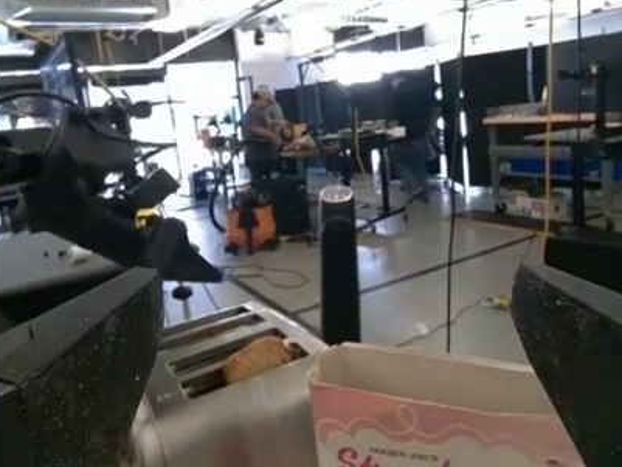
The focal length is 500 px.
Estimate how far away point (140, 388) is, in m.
0.09
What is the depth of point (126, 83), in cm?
501.2
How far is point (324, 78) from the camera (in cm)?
522.0
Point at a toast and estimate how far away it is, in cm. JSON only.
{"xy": [264, 356], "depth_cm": 54.4}
